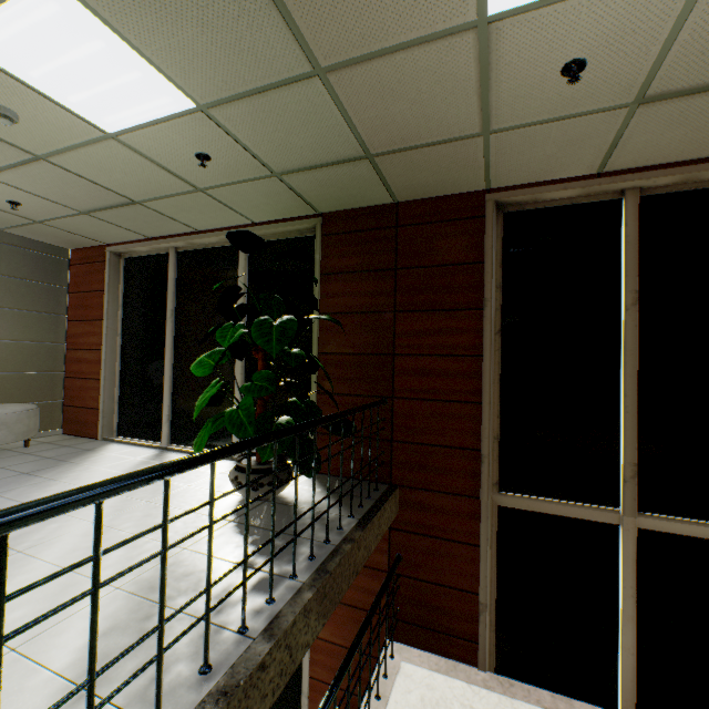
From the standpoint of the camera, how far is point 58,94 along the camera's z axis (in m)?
2.58

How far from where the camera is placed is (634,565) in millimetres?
3342

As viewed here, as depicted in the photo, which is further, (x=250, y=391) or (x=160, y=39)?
(x=250, y=391)

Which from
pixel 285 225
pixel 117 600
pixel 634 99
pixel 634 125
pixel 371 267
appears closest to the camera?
pixel 117 600

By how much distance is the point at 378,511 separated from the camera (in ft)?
11.0

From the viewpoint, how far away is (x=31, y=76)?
95.4 inches

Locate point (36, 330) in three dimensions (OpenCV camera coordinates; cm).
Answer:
(-530, -40, 590)

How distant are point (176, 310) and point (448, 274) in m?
4.22

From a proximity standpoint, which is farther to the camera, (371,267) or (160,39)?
(371,267)

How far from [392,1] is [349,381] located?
10.8 feet

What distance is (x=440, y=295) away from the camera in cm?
396

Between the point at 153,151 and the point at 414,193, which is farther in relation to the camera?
the point at 414,193

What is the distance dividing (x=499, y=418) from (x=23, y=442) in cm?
707

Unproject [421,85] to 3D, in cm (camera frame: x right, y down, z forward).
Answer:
(46, -183, 241)

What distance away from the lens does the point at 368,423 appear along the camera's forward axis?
13.9 ft

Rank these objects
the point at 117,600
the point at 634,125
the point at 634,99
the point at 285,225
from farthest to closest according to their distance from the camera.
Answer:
the point at 285,225 → the point at 634,125 → the point at 634,99 → the point at 117,600

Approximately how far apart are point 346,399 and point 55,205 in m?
4.42

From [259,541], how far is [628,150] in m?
4.46

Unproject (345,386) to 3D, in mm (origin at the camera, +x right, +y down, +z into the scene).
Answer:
(-115, 387, 4344)

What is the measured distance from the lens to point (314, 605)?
2.14 meters

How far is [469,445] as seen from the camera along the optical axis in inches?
150

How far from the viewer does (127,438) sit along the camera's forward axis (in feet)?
19.4

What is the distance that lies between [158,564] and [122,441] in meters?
4.13
